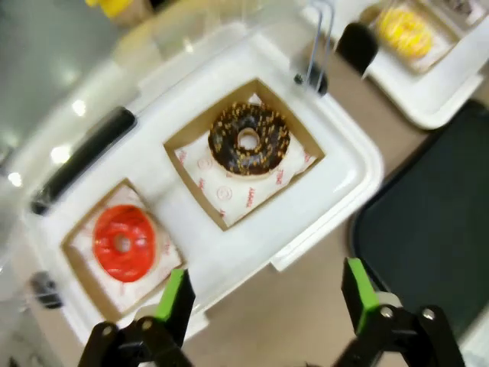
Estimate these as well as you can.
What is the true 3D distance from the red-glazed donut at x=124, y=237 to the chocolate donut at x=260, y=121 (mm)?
~206 mm
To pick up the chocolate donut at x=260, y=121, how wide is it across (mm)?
~91 mm
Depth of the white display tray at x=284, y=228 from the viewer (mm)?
~317 mm
